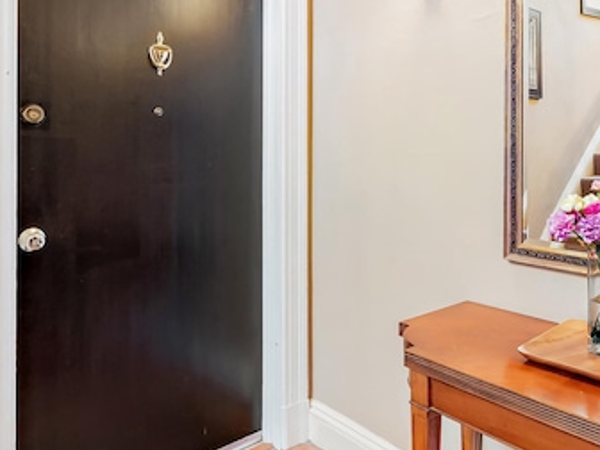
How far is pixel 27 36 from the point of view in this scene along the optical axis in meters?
1.57

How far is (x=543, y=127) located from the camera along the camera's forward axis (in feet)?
4.32

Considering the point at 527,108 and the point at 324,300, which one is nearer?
the point at 527,108

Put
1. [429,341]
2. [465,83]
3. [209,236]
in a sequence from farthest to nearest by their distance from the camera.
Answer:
[209,236], [465,83], [429,341]

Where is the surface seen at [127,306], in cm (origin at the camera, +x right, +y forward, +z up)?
(-59, 182, -28)

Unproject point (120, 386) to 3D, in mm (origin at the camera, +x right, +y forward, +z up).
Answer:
(-611, 1825, -554)

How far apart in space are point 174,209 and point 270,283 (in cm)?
51

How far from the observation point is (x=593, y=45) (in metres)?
1.24

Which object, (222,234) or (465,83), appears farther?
(222,234)

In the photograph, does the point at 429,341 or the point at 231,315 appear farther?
the point at 231,315

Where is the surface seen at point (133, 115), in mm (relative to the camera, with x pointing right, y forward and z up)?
(-565, 1773, 380)

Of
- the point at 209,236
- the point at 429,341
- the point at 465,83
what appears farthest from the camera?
the point at 209,236

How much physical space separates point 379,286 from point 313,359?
0.54 m

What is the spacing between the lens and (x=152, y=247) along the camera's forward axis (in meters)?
1.86

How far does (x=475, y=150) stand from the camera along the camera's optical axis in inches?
58.0

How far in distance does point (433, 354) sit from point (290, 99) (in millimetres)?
1256

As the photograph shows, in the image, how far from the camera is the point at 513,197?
1.37 m

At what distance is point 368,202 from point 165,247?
760 millimetres

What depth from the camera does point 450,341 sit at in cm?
119

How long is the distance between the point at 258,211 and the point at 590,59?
1325 mm

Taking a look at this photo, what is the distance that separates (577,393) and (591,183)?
0.57 meters

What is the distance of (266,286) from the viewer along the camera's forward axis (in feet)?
7.03

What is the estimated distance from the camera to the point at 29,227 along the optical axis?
1.61m
